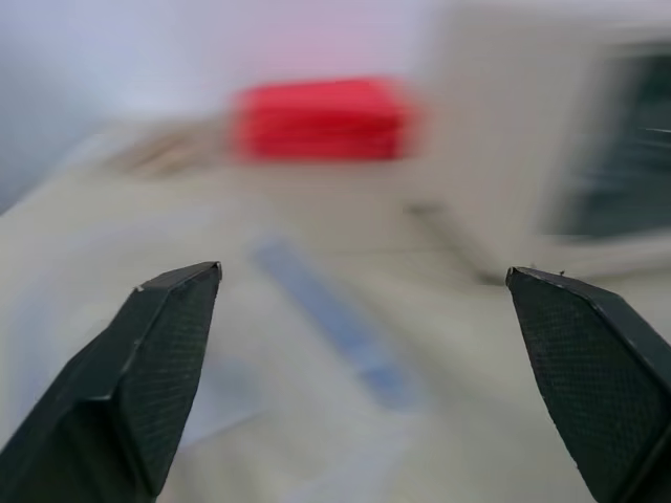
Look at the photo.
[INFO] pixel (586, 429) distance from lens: 3 inches
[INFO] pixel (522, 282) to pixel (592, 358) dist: 1 inch
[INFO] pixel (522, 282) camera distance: 4 inches
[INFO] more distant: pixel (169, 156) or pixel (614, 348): Pixel (169, 156)
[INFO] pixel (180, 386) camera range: 3 inches
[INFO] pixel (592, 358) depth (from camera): 3 inches
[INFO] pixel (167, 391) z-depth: 3 inches
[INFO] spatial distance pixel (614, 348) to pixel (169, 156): 20 inches
